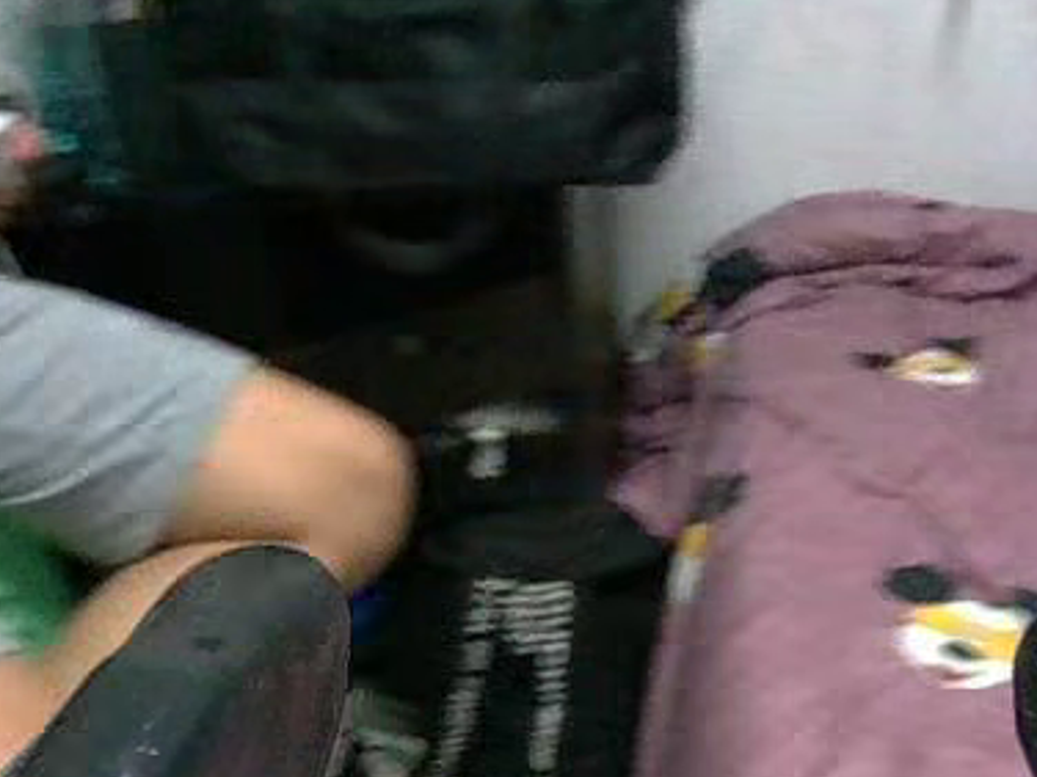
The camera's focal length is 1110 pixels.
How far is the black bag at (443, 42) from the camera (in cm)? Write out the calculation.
Physical size ≈ 43.4 cm
Edge pixels: (158, 42), (679, 42)
Apparent size = 679 - 158 = 521 px
Distance from the camera = focal length × physical size / apparent size = 1110 × 43.4 / 521 = 92.5 cm
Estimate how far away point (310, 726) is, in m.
0.09
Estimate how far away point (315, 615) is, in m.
0.09
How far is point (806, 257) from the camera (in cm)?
128.2
